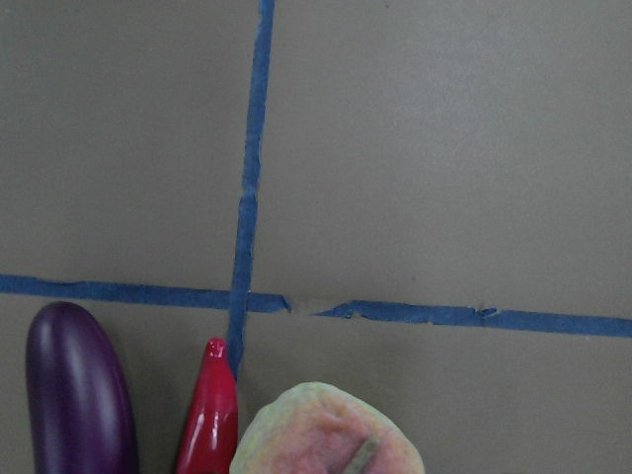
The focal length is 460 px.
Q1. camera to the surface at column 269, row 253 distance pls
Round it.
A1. 25 centimetres

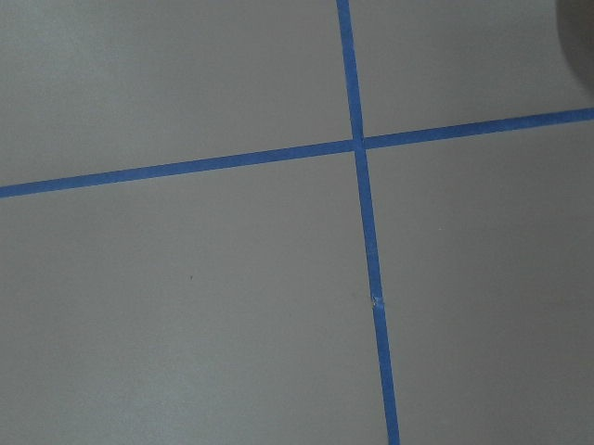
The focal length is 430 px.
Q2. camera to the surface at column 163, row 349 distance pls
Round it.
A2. 39 centimetres

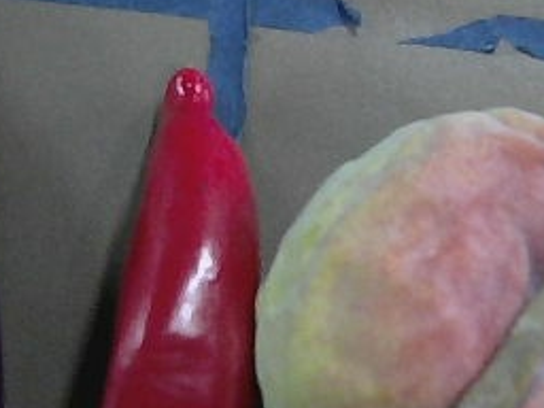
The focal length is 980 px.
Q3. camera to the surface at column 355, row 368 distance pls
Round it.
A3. 14 centimetres

